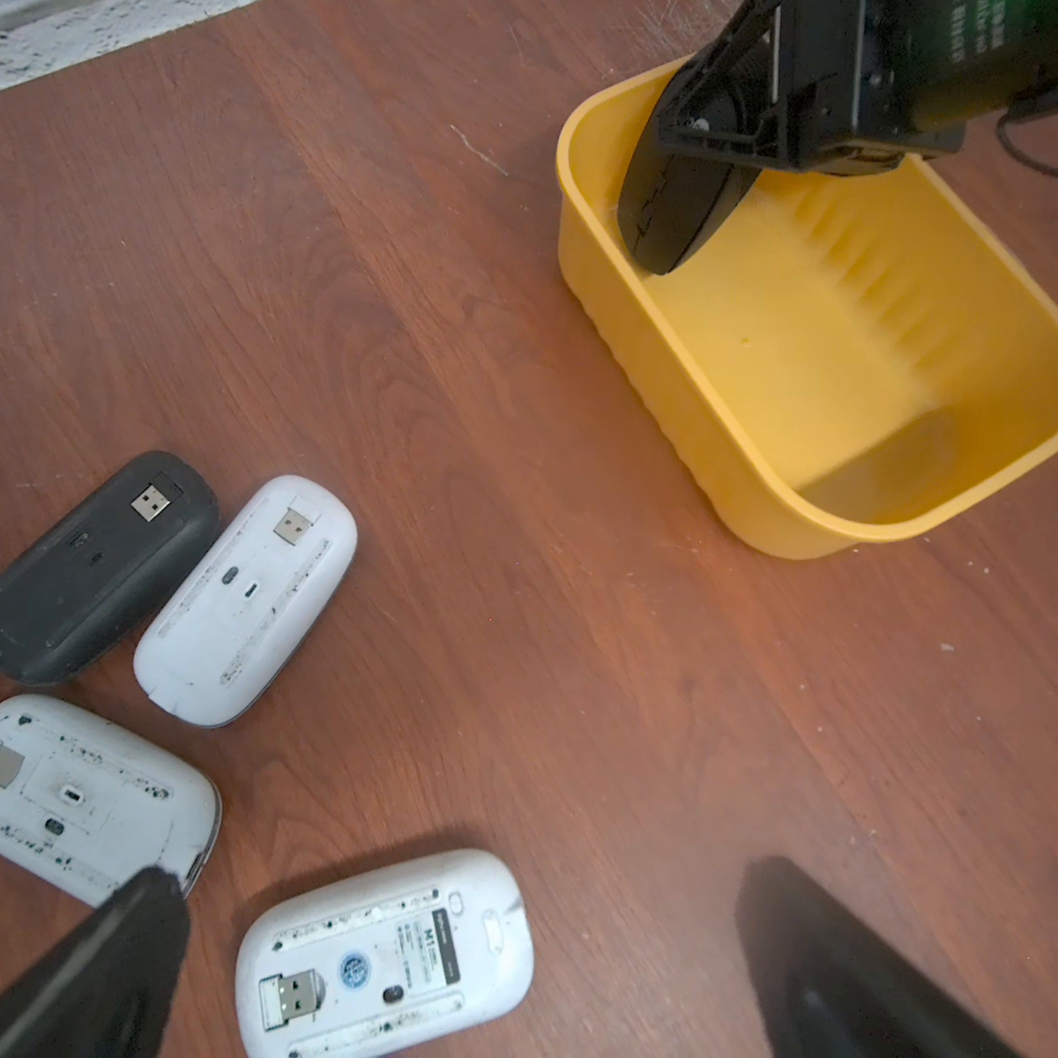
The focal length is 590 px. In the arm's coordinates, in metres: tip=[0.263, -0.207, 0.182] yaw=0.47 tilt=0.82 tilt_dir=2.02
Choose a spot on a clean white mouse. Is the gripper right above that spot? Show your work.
Clean white mouse: at (214, 648)
Going straight down, the gripper lands at: (463, 810)
Error right in the image ≈ -0.105 m
Error up in the image ≈ 0.061 m
Image right, in the arm's axes = (cos(yaw), sin(yaw)) = (cos(0.47), sin(0.47)) = (0.892, 0.453)
Image up, in the arm's axes = (-sin(yaw), cos(yaw)) = (-0.453, 0.892)
Move = error right × image right + error up × image up = -0.105 × (0.892, 0.453) + 0.061 × (-0.453, 0.892) = (-0.121, 0.007) m
Goal = tip + move = (0.263, -0.207) + (-0.121, 0.007) = (0.142, -0.200) m
Distance to move = √((-0.121)² + 0.007²) = 0.121 m
Lined up (within 0.02 m)? 0.121 ≥ 0.02, so no
